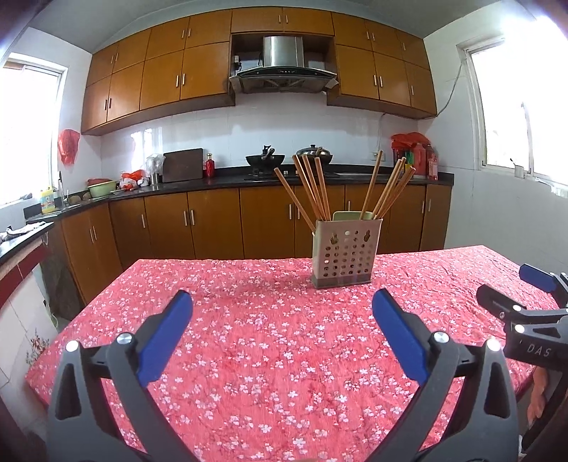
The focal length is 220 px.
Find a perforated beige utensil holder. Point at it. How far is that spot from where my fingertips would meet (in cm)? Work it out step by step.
Where the fingertips would meet: pixel (282, 288), depth ≈ 13.1 cm
Perforated beige utensil holder: pixel (346, 242), depth ≈ 38.9 cm
Forward = object depth - fingertip depth = 38.9 - 13.1 = 25.8 cm
Right of the fingertips ≈ 11.6 cm
Down from the fingertips ≈ -1.5 cm
Distance = √(forward² + right² + down²) = √(25.8² + 11.6² + (-1.5)²) = 28.3 cm
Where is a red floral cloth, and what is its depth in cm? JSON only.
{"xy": [279, 368], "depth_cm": 23.5}
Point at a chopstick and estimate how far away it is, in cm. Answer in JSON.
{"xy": [411, 170], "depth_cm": 31.7}
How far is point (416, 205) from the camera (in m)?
1.572
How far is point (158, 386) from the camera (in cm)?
18.4
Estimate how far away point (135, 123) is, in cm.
159.6
